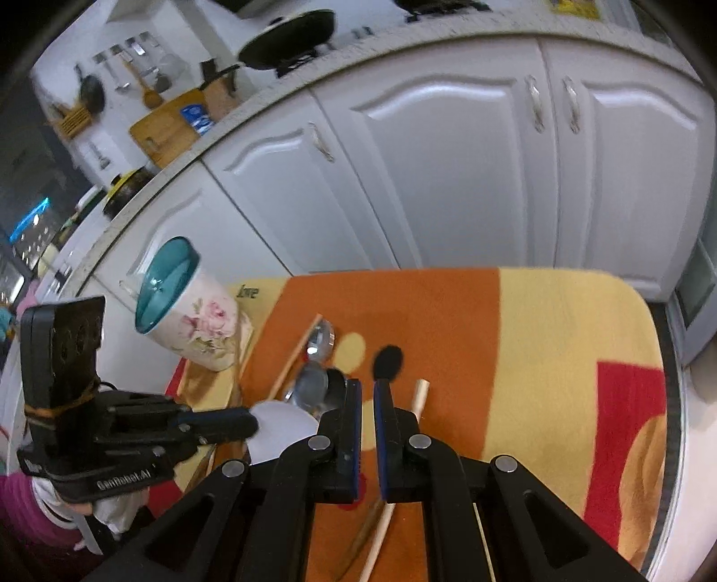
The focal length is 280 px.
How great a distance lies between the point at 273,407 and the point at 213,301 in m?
0.159

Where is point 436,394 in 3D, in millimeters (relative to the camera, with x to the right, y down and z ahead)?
(56, 57, 195)

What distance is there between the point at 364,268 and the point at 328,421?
0.802 m

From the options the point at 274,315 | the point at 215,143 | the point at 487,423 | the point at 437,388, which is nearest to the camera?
the point at 487,423

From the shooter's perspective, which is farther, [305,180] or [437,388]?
[305,180]

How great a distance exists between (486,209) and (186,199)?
79.9cm

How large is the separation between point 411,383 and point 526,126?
1.593ft

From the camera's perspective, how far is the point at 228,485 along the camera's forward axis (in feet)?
0.182

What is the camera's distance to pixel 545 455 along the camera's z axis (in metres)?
0.134

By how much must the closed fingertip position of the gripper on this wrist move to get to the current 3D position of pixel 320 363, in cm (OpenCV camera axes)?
(-3.9, 0.7, 12.7)

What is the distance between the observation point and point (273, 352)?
0.293m

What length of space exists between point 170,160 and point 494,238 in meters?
1.135

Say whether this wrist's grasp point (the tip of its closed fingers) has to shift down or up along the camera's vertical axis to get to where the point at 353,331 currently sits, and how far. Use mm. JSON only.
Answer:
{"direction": "up", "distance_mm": 24}

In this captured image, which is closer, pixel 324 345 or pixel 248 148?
pixel 324 345

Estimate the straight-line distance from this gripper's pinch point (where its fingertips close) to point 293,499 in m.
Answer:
0.077

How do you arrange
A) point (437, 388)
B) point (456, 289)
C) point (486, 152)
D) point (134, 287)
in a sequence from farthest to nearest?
1. point (134, 287)
2. point (486, 152)
3. point (456, 289)
4. point (437, 388)

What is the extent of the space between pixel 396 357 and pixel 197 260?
0.228 meters

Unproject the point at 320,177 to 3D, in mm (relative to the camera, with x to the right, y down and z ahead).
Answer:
(-100, -345, 612)

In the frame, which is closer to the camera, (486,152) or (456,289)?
(456,289)

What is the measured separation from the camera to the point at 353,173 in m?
0.574

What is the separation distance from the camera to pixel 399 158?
0.504m

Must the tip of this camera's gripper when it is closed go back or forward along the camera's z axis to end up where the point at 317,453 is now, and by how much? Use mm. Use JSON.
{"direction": "back", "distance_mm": 57}

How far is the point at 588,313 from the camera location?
17.0cm

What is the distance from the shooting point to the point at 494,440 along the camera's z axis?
6.16 inches

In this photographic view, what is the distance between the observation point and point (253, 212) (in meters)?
0.801

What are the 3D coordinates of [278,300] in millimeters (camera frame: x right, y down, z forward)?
(-106, -23, 346)

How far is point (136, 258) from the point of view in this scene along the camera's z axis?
52.6 cm
